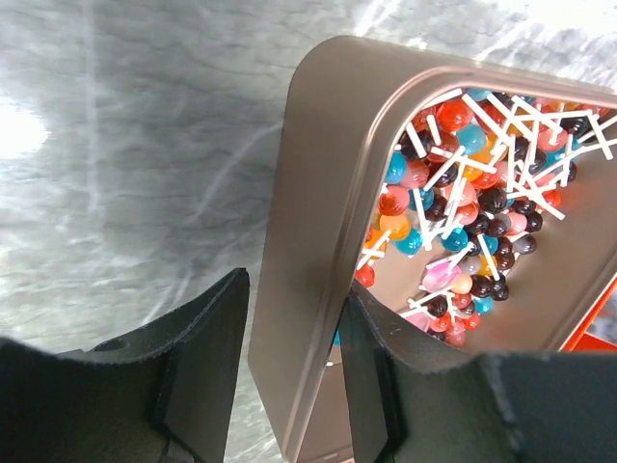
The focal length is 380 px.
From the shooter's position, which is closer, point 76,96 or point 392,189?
point 76,96

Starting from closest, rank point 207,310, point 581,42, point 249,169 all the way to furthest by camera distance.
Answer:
point 207,310, point 249,169, point 581,42

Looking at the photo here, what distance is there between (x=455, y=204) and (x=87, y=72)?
0.16 meters

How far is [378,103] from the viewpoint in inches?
3.79

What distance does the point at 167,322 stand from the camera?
91mm

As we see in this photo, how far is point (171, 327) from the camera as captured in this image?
87 mm

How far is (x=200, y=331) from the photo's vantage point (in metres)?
0.09

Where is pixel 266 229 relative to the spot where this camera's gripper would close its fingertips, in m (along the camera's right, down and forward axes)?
(-0.012, -0.020, 0.014)

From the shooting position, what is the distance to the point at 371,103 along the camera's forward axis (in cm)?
9.8

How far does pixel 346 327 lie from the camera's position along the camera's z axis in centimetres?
11.3

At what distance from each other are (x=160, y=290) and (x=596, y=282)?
232 millimetres

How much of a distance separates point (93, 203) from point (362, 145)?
0.306 ft

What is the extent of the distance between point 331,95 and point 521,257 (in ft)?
0.65

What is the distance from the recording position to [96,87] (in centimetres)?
11.0

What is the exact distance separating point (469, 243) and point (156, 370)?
192mm

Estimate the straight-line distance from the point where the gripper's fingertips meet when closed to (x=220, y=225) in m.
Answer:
0.04

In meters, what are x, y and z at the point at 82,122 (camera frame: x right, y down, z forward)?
(-0.068, -0.034, 0.114)

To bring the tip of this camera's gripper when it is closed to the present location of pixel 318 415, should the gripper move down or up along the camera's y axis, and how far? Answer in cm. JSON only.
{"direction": "down", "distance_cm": 8.5}

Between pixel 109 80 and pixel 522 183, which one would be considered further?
pixel 522 183

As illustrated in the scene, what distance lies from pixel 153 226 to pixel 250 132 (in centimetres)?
5.0

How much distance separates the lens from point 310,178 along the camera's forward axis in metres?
0.12

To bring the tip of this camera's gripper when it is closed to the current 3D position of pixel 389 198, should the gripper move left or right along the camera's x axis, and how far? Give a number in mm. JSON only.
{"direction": "right", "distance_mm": 42}

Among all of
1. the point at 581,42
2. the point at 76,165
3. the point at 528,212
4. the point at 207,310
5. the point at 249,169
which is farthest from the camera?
the point at 528,212

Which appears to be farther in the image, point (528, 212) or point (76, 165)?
point (528, 212)

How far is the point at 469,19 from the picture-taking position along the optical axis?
14.9 centimetres

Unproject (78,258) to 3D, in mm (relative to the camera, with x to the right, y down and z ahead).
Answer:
(-83, 9, 136)

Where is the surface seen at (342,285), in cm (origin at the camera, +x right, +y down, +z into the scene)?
(1.1, 1.6, 11.9)
